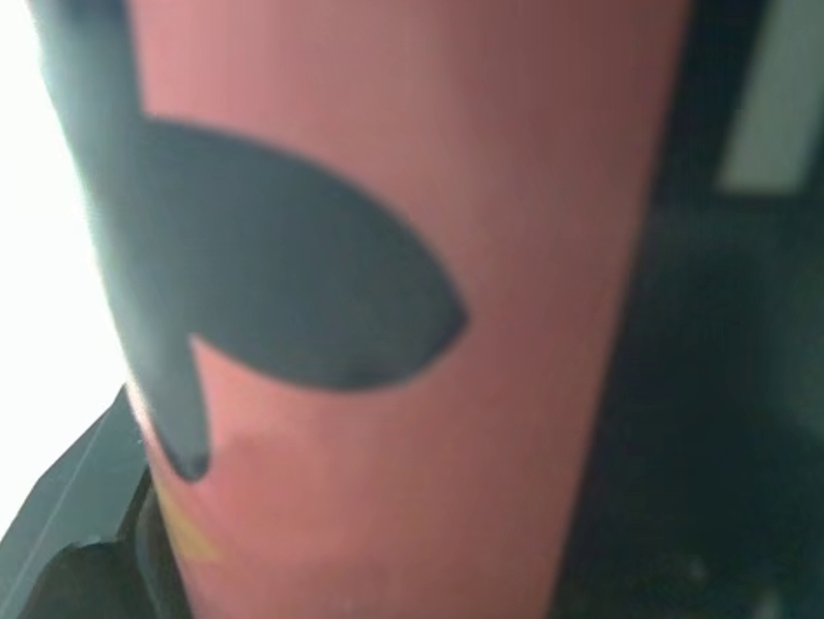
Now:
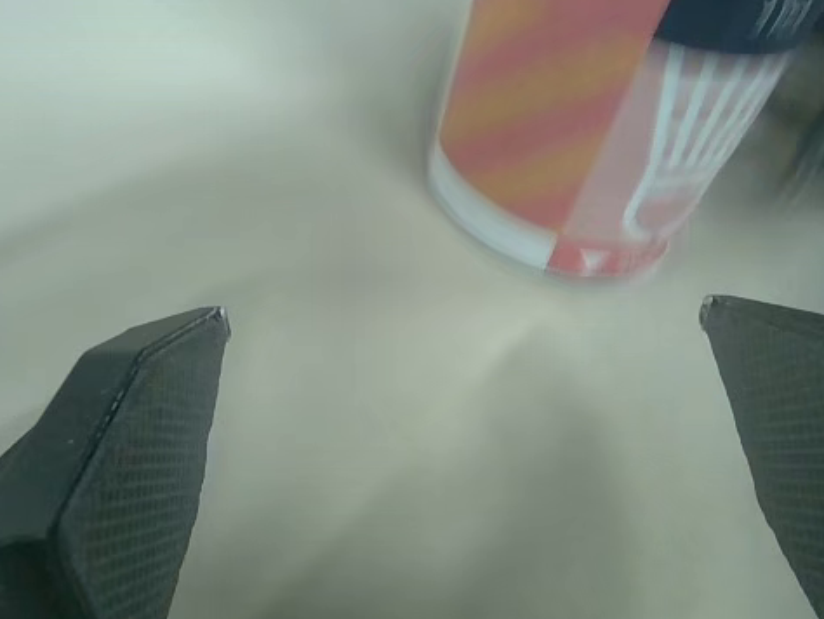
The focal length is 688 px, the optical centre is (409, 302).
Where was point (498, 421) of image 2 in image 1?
out of view
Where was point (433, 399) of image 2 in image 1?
out of view
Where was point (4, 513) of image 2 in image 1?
on the gripper
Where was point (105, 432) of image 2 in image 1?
on the gripper
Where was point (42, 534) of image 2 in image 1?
on the gripper
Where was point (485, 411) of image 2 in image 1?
out of view
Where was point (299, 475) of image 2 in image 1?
out of view
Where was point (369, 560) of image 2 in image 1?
out of view
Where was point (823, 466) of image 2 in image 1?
on the gripper
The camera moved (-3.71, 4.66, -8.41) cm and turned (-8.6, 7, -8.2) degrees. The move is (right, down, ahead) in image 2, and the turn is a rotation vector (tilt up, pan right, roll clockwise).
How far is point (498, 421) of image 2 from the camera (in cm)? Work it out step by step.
Same point in image 1: out of view, so can't triangulate
Depth by eye: about 12.1 cm
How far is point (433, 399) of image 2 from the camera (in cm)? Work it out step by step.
Same point in image 1: out of view, so can't triangulate
Depth by eye: about 12.2 cm
